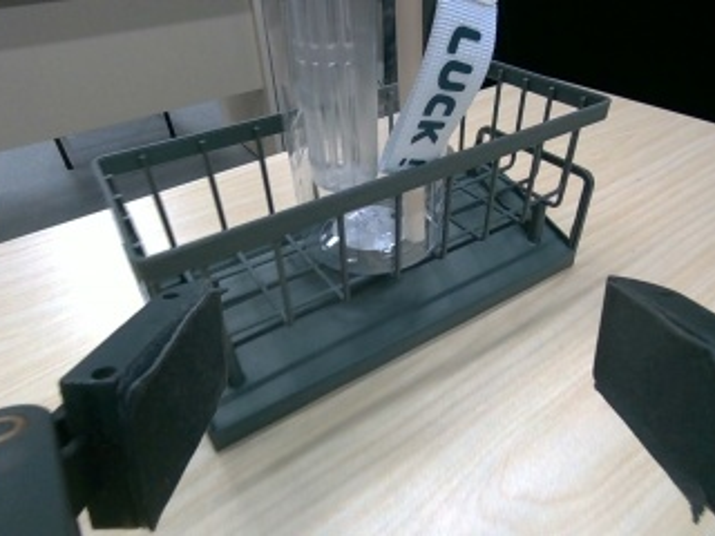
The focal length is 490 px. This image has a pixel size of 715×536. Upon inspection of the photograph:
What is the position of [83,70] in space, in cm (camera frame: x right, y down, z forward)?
(-76.1, -55.1, 135.6)

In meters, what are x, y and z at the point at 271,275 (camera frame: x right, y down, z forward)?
(-0.045, 0.004, 0.255)

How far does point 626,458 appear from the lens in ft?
0.659

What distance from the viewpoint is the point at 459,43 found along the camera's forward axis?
155 millimetres

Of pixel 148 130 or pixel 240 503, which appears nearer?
pixel 240 503

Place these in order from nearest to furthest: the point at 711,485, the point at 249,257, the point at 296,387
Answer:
the point at 711,485 → the point at 296,387 → the point at 249,257

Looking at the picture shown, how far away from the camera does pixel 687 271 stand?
299 mm

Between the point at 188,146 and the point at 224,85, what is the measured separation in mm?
1496

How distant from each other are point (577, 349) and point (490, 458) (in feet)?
0.276

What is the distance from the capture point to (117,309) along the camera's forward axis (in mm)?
293

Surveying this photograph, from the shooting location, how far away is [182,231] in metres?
0.359

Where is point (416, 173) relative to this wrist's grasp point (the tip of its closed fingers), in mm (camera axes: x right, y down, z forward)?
(10, -44, 79)

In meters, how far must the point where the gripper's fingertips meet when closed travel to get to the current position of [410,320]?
0.140

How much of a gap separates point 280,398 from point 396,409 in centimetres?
5.4

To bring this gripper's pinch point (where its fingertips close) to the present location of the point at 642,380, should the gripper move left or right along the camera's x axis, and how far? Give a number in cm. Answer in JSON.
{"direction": "right", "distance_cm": 3.6}

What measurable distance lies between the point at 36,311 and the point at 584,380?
0.311 metres

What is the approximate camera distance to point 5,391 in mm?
246

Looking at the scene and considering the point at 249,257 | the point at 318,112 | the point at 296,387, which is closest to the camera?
the point at 318,112

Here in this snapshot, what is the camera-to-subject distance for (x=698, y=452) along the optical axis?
7.0cm

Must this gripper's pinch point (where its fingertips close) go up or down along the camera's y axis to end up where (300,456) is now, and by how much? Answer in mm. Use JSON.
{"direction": "down", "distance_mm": 75}

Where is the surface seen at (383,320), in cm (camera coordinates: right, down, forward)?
(1.3, 2.7, 24.8)

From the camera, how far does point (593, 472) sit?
0.646ft

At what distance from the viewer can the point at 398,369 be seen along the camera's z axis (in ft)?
0.801

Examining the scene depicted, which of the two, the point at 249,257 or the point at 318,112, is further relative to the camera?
the point at 249,257

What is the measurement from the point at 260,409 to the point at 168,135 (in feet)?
7.280

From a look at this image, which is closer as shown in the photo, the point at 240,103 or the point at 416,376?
the point at 416,376

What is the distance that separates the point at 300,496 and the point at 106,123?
1562 millimetres
